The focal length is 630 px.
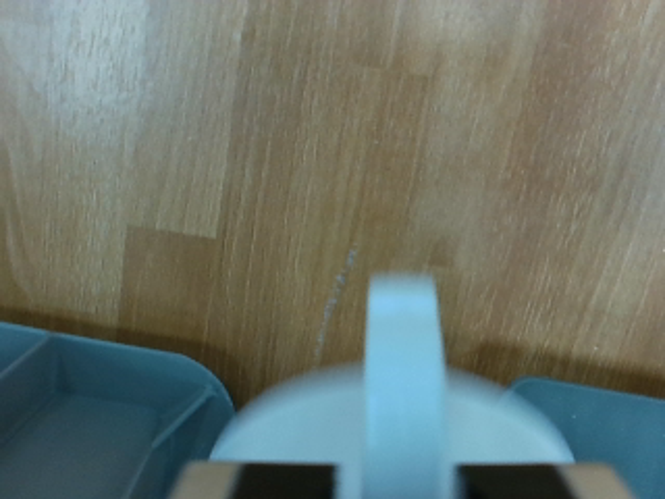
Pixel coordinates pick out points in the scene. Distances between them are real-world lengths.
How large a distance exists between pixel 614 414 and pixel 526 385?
2.7 centimetres

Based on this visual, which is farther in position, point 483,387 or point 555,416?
point 483,387

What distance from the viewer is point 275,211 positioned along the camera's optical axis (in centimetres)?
19.3

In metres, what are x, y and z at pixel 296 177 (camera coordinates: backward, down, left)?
(-0.190, -0.021, 0.014)

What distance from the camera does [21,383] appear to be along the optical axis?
17.4 cm

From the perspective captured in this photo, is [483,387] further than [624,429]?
Yes

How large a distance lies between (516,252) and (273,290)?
7.6 cm

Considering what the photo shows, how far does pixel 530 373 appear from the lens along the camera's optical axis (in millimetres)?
204

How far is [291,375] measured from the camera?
0.207 meters

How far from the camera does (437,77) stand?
182 millimetres

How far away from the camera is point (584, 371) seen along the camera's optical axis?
0.203 meters

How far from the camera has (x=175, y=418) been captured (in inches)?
7.50

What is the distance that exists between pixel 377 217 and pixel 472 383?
6.3 cm

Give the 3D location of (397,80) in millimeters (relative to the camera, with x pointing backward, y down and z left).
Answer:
(-182, -48, -16)

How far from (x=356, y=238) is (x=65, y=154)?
0.090m

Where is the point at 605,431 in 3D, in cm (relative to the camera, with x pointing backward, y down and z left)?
(-18.5, 5.3, -7.6)

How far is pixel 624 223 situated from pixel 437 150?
0.197ft

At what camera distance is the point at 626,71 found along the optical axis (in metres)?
0.180

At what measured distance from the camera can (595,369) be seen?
0.202 meters

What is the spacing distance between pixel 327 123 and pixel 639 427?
126mm
